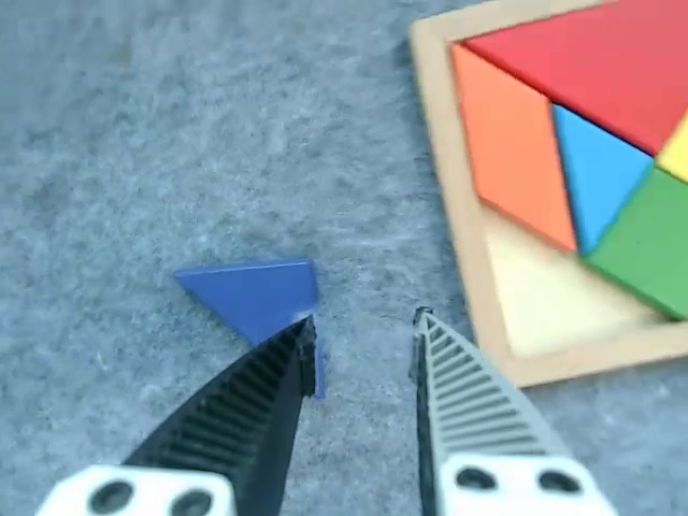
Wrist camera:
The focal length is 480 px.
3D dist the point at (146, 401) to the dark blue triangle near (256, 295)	6 cm
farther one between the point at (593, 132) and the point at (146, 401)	the point at (146, 401)
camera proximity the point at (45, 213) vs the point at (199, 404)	the point at (199, 404)
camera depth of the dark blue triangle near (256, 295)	16 cm
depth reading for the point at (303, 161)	16 cm
